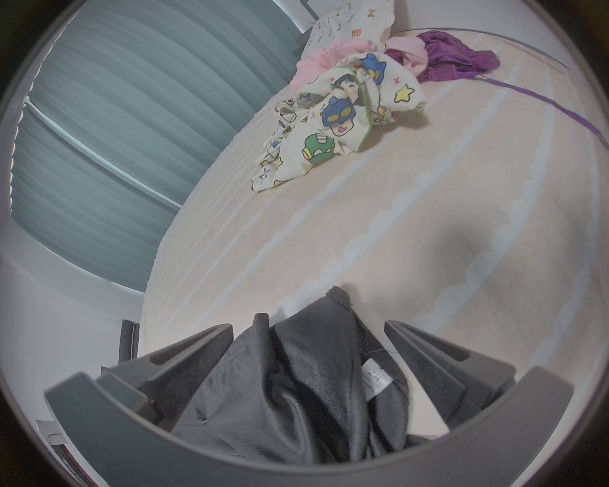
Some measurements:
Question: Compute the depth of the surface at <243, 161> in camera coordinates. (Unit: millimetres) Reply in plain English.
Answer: About 451 mm.

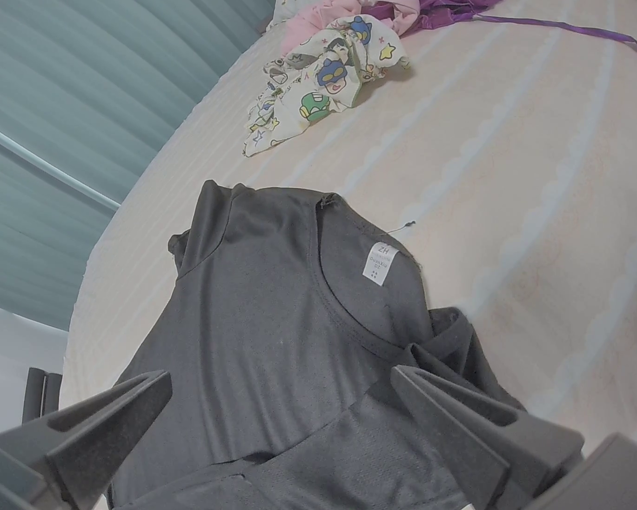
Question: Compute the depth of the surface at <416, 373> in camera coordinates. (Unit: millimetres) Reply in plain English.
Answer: About 86 mm.

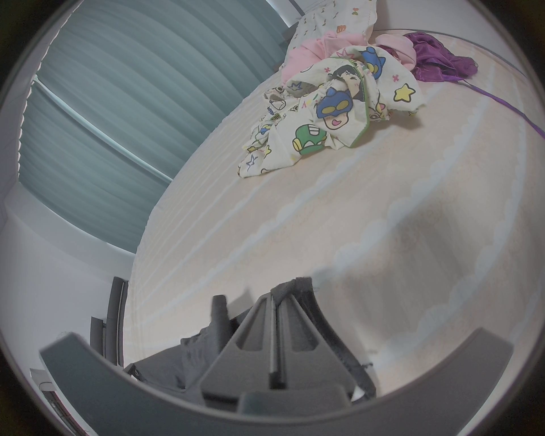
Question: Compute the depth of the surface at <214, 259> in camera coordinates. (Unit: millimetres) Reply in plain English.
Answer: About 212 mm.

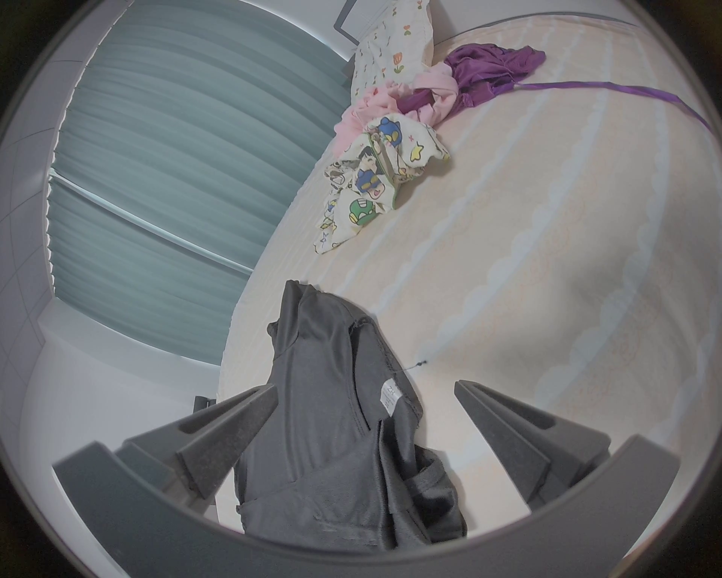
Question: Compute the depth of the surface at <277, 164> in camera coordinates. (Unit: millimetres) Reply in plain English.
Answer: About 1198 mm.

